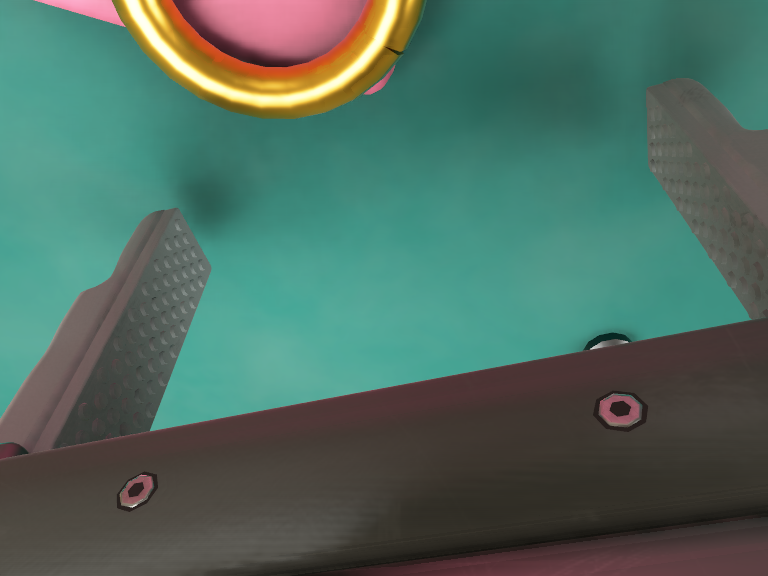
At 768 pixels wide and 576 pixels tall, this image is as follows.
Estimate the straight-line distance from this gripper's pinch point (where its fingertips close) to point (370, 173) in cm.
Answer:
1.6

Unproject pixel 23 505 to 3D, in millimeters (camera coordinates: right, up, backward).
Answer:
(-41, -24, -70)

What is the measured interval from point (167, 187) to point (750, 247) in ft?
0.444

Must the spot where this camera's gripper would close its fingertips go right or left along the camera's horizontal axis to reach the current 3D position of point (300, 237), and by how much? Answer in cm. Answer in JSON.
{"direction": "left", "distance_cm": 2.9}

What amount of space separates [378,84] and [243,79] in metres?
0.029

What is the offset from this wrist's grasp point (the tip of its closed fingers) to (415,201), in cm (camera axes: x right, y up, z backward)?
(0.3, -0.1, -1.8)

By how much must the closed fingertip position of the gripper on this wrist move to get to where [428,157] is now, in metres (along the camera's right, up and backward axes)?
(0.006, 0.009, -0.009)

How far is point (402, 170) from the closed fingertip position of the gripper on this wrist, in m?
0.013

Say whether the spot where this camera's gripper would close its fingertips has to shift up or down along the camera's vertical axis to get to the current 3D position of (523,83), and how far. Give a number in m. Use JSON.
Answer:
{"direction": "up", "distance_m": 0.024}

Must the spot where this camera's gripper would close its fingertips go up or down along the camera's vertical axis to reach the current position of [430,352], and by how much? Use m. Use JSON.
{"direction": "down", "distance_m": 0.045}

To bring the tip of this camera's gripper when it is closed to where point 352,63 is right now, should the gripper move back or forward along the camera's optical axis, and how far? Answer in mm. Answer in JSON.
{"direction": "back", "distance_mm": 29}

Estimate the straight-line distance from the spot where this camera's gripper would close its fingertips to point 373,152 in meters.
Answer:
0.016

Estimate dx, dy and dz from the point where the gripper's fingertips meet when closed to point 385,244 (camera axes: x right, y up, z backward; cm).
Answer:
(-0.5, -1.2, -2.6)

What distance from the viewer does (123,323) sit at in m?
0.123

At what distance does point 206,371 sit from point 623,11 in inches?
6.32

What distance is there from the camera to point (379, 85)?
13.7cm

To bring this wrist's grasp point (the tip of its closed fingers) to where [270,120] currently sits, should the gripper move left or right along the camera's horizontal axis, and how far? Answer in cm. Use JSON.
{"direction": "left", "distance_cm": 3.3}

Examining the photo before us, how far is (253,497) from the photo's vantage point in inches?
2.46

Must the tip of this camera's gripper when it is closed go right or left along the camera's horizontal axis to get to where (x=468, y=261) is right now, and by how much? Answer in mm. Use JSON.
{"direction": "right", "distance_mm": 19}

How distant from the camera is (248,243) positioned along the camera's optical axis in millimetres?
177
